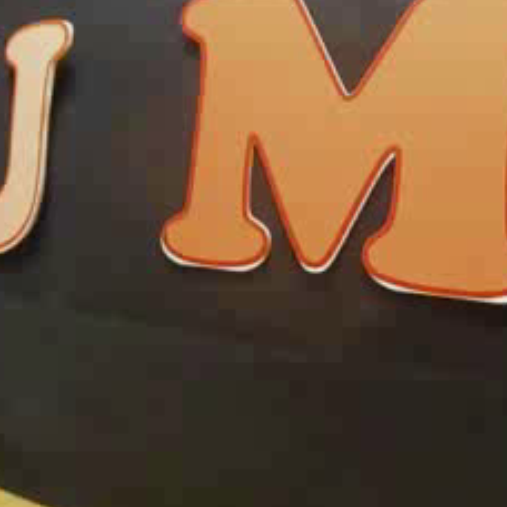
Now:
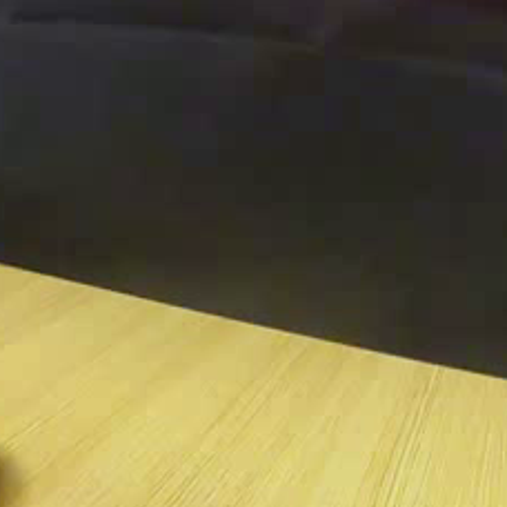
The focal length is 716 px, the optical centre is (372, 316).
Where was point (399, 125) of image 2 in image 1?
[404, 419]
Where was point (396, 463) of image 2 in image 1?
out of view
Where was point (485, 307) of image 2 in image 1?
out of view
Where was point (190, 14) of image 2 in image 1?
[220, 321]
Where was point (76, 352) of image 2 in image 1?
out of view
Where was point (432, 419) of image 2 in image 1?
out of view
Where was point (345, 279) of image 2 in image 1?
out of view
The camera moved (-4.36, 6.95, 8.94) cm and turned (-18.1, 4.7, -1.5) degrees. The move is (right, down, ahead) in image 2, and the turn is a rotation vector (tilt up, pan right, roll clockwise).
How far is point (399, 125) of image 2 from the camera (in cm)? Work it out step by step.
Match in image 1: (404, 419)
Lens distortion: too large to triangulate
Depth ≈ 52.8 cm
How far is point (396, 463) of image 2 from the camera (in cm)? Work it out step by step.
Match in image 1: out of view, so can't triangulate
Depth ≈ 48.7 cm
